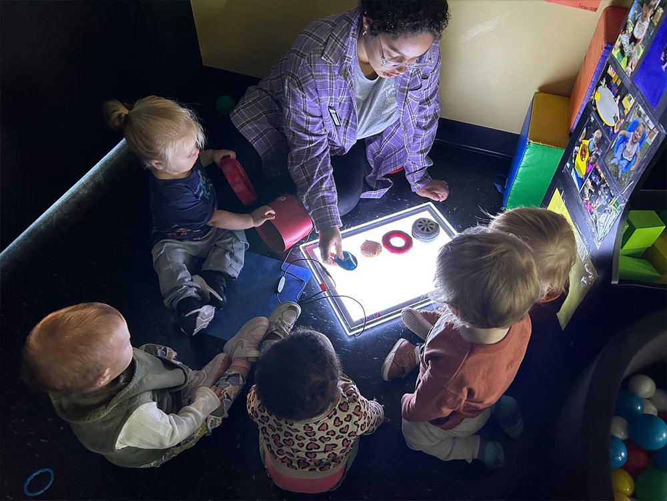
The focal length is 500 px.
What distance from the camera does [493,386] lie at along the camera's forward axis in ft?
3.36

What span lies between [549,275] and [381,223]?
654mm

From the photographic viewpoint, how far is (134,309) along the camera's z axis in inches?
58.5

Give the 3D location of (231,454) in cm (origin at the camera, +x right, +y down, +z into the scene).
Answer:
(-26, 51, 124)

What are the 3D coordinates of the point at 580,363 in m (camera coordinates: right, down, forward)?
(0.66, 0.30, 1.33)

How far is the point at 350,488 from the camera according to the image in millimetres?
1197

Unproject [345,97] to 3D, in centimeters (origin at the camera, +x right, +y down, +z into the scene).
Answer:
(3, -43, 139)

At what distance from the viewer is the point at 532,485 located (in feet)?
3.87

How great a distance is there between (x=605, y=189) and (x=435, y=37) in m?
0.53

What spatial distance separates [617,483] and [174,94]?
195 cm

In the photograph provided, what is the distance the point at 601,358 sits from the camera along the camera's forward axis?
1087 millimetres

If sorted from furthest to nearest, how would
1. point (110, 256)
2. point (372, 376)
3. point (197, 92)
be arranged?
point (197, 92), point (110, 256), point (372, 376)

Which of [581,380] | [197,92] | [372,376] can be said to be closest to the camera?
[581,380]

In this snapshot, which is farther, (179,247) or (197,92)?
(197,92)

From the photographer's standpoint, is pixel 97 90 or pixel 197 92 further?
pixel 197 92

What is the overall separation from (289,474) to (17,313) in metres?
0.96

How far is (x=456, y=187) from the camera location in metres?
1.78

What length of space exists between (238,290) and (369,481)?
658mm

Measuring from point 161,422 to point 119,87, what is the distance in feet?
4.22

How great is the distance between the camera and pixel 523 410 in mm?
1304

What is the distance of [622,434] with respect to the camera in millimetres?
1166

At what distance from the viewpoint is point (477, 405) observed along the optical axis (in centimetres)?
106

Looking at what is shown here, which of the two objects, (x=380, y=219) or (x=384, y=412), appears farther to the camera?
(x=380, y=219)
